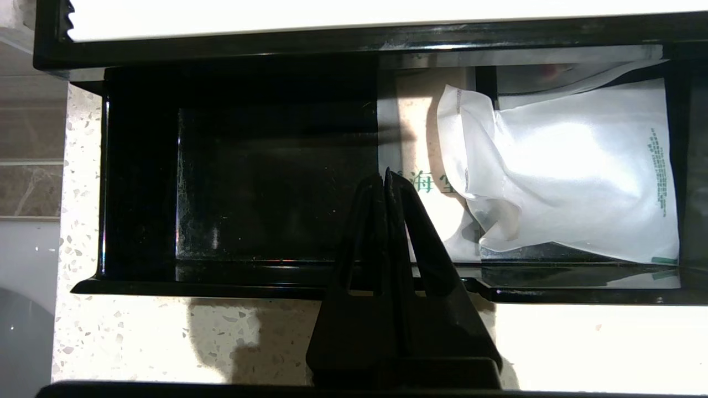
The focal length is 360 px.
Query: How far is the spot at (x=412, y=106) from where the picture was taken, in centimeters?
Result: 15.5
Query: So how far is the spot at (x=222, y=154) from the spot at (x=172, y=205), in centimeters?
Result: 3.3
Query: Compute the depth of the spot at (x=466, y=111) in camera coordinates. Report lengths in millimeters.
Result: 134
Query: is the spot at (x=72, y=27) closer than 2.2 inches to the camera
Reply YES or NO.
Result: NO
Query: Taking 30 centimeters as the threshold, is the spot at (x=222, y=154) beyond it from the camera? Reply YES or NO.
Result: NO
